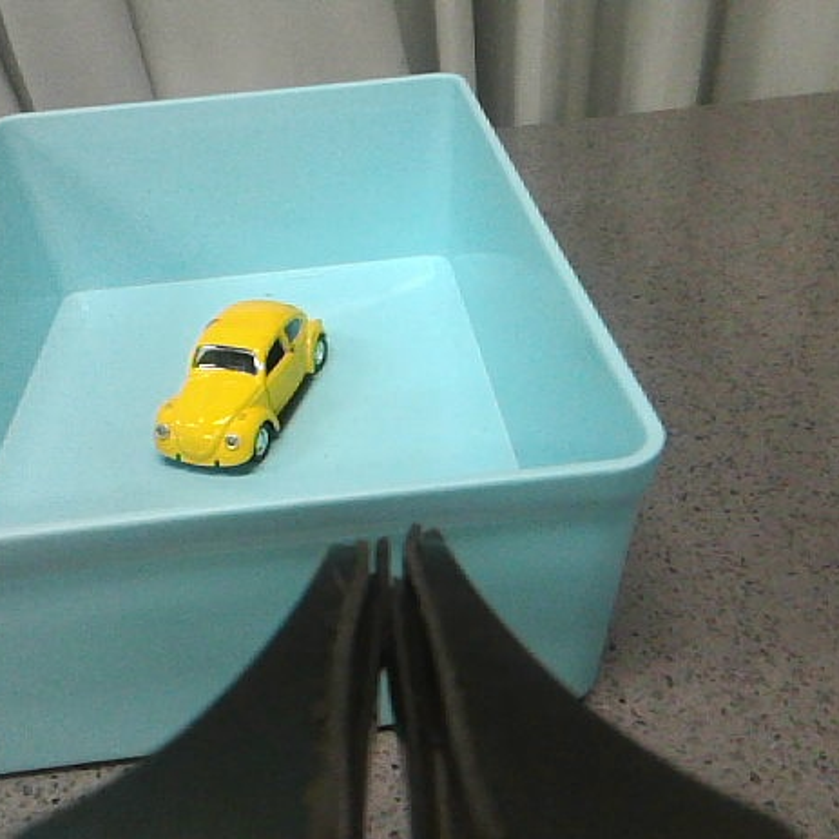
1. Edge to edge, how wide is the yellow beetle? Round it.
About 4 centimeters.
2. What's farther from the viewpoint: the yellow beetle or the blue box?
The yellow beetle.
